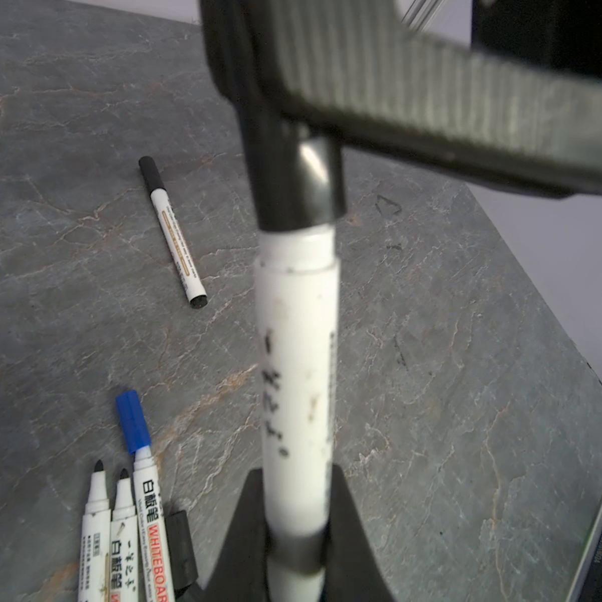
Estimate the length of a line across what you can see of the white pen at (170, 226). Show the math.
True span ≈ 13.9 cm
Endpoints: (144, 156), (201, 307)
Span in the image = √((201 − 144)² + (307 − 156)²) = 161 px
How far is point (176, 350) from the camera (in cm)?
25.1
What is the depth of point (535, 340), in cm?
47.4
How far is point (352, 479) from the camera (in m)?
0.27
